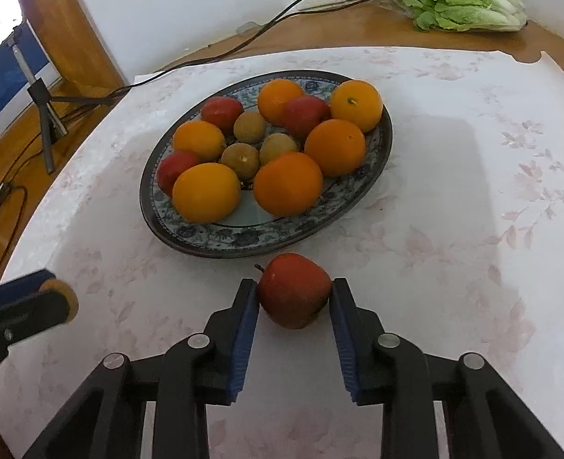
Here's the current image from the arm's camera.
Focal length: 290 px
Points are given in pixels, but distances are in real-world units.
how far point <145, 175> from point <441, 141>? Approx. 20.9 cm
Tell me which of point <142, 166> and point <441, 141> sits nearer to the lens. Point <441, 141>
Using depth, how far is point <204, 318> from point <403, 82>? Approx. 23.5 cm
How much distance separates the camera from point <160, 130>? Approx. 26.4 cm
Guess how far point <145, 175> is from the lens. Approx. 19.3 cm
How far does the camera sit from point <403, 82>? Approx. 20.8 cm
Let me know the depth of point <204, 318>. Approx. 14.2 cm
